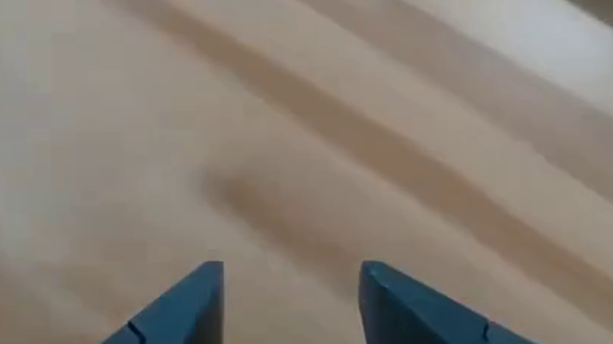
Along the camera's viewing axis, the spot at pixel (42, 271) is 14.4 cm out.
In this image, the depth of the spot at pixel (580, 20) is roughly 22.0 cm.
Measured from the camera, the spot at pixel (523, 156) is 19.1 cm away.
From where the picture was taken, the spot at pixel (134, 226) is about 15.4 cm away.
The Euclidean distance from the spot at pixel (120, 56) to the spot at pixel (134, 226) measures 6.5 cm.
